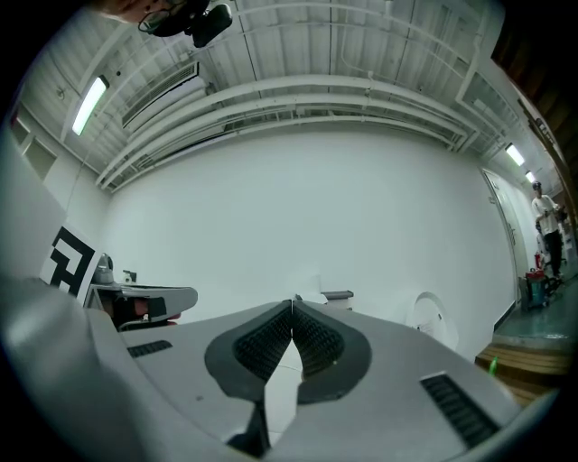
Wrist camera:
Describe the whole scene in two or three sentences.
A wide, fisheye view shows a gripper with dark, textured fingertips in front of a large, plain white wall. Pale pipes and bright lights run along the ceiling above. A person stands in the background on the right, and part of a black-and-white square marker is visible on the left.
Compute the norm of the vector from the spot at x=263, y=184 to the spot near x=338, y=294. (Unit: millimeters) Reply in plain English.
My estimate is 917 mm.
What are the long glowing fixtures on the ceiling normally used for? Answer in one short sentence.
They are used to light up the room.
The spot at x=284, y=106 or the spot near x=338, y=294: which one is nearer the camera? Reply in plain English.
The spot near x=338, y=294 sits closer.
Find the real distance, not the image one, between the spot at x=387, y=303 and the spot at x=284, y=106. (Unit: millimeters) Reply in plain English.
It comes to 1798 mm.
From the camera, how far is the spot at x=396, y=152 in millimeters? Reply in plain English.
The depth is 1037 mm.
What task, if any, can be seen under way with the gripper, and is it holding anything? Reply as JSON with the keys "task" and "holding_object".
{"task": "unclear", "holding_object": false}
